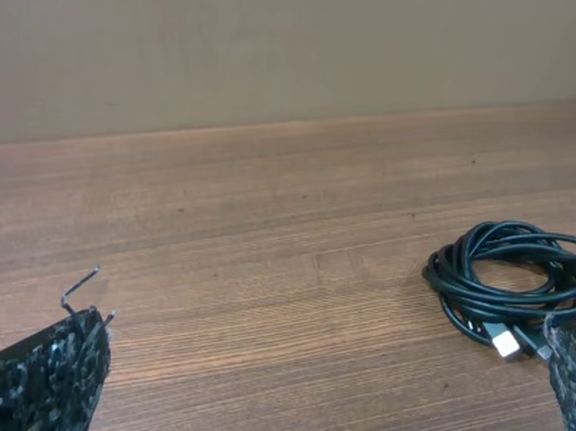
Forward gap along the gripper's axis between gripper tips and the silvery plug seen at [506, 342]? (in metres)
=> Approx. 0.149 metres.
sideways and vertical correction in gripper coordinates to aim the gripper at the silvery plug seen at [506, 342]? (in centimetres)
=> Right 10.9 centimetres, down 15.6 centimetres.
